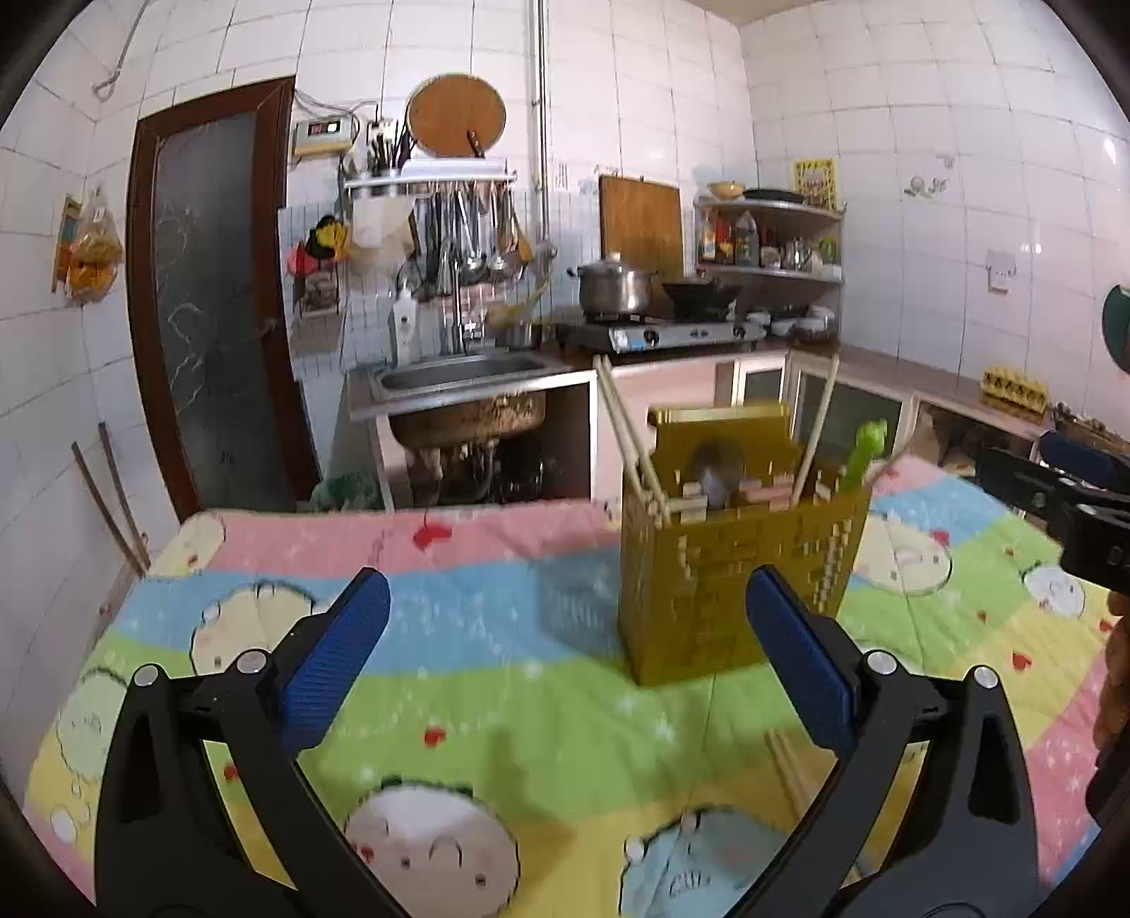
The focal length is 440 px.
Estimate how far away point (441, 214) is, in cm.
124.3
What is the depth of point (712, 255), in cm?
181.9
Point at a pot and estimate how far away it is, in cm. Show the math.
Pixel: (615, 289)
Endpoints: (578, 294), (649, 282)
Size in the image = sqrt((649 - 578)^2 + (294 - 282)^2) = 72 px
Actual size ≈ 23.0 cm
Distance from the camera = focal length * actual size / size in the image = 440 * 23.0 / 72 = 140.6 cm
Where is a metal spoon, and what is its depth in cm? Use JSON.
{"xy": [712, 474], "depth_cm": 27.8}
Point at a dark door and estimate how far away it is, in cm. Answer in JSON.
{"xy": [212, 310], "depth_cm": 104.0}
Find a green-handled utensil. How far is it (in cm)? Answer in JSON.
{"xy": [866, 455], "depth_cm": 21.6}
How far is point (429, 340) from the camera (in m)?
1.411
